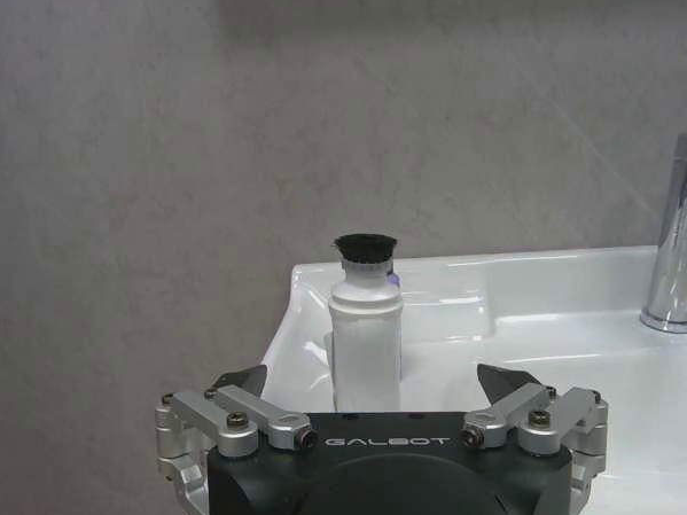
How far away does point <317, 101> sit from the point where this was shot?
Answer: 48.5 cm
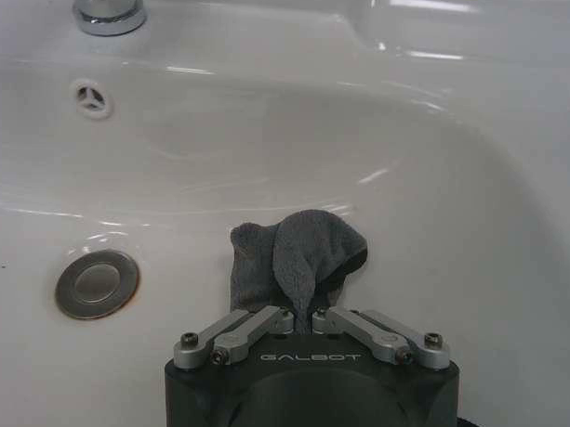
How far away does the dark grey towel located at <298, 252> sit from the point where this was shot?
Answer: 18.9 cm
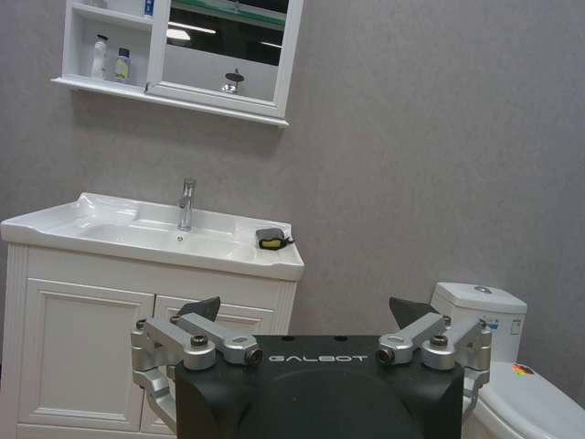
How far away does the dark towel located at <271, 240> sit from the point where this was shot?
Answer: 124.3 cm
